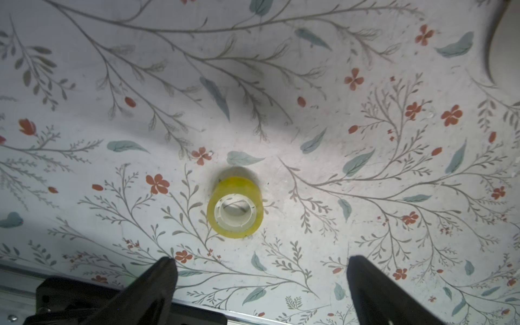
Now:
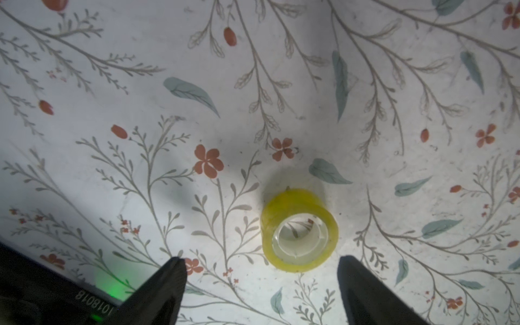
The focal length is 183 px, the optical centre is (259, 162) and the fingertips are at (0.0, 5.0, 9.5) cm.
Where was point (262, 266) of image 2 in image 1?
[232, 240]
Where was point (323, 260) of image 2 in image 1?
[261, 221]
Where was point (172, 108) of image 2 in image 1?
[119, 160]
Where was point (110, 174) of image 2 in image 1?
[105, 214]
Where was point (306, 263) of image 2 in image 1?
[250, 228]
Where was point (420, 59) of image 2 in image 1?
[265, 52]
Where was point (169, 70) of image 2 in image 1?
[106, 138]
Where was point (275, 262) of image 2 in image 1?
[227, 234]
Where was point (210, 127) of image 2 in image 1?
[147, 162]
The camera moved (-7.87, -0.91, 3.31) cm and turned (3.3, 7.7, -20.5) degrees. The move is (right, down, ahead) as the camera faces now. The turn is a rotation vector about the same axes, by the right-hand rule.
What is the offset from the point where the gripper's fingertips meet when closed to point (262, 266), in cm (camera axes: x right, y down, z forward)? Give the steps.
In image 1: (232, 240)
Lens distortion: small
Corrected for the turn = (232, 240) rotated by (-3.3, -7.7, 20.5) degrees = (176, 236)
Disparity in x = 176 - 262 = -86 px
Pixels from centre = 176 - 259 = -83 px
Depth = (focal length * move right - pixels from centre * move ahead) / disparity = (183 * (-7.87) - (-83) * 3.31) / (-86) = (-1440.21 - (-274.73)) / (-86) = -1165.48 / (-86) = 13.6 cm
Right of the camera ≈ 0.2 cm
Down from the camera ≈ 7.3 cm
Offset = (right, down, depth) - fingertips = (0.2, 7.3, 13.6) - (0.0, 5.0, 9.5) = (0.2, 2.3, 4.1) cm
Is that point where the fingertips would close? no
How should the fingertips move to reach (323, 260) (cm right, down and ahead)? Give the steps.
In image 1: (261, 221)
Lens distortion: small
Corrected for the turn = (261, 221) rotated by (-3.3, -7.7, 20.5) degrees = (213, 226)
Disparity in x = 213 - 323 = -110 px
Pixels from centre = 213 - 259 = -46 px
Depth = (focal length * move right - pixels from centre * move ahead) / disparity = (183 * (-7.87) - (-46) * 3.31) / (-110) = (-1440.21 - (-152.26)) / (-110) = -1287.95 / (-110) = 11.7 cm
Right of the camera ≈ 4.1 cm
Down from the camera ≈ 5.9 cm
Offset = (right, down, depth) - fingertips = (4.1, 5.9, 11.7) - (0.0, 5.0, 9.5) = (4.1, 0.9, 2.2) cm
Is that point where the fingertips would close? no
